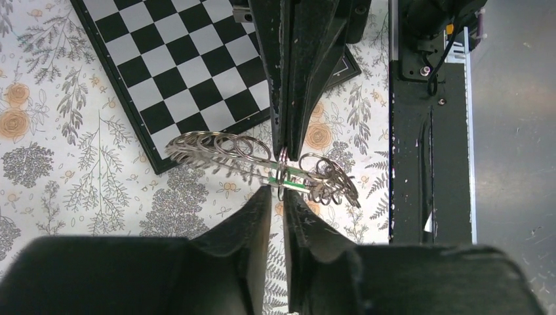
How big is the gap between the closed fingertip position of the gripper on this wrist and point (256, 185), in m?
0.24

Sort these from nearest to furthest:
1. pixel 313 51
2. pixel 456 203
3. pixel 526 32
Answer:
pixel 313 51 → pixel 456 203 → pixel 526 32

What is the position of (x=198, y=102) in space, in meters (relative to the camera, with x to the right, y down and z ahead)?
(-0.108, -0.078, 0.378)

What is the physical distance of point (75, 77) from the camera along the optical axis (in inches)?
15.27

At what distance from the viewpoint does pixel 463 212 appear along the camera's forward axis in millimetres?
410

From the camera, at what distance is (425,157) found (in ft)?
1.37

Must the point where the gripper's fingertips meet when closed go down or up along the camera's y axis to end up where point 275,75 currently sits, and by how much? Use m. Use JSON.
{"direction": "up", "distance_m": 0.057}

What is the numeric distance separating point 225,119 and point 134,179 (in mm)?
147

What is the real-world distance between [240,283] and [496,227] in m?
0.49

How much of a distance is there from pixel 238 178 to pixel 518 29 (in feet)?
1.70

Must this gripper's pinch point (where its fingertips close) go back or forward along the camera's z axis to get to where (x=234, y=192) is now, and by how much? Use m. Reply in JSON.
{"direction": "forward", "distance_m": 0.238}

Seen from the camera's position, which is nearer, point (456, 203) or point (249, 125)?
point (249, 125)

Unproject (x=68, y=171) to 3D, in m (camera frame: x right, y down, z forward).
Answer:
(-0.280, 0.015, 0.370)

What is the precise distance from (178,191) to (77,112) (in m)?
0.18

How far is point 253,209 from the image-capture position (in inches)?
4.27

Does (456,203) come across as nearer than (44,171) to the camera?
No

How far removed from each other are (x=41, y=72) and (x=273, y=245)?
1.305ft

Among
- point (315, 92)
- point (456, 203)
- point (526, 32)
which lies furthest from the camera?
point (526, 32)

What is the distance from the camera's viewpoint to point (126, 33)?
1.252ft

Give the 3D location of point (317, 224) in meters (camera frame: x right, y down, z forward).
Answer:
(0.013, 0.021, 0.094)

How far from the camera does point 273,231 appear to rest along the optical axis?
384mm

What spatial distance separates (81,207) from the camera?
366 millimetres

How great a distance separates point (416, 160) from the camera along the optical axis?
0.42 m

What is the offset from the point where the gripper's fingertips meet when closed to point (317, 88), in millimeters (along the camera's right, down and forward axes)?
(24, -59, 9)

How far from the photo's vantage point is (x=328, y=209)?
15.58 inches

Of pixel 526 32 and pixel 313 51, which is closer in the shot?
pixel 313 51
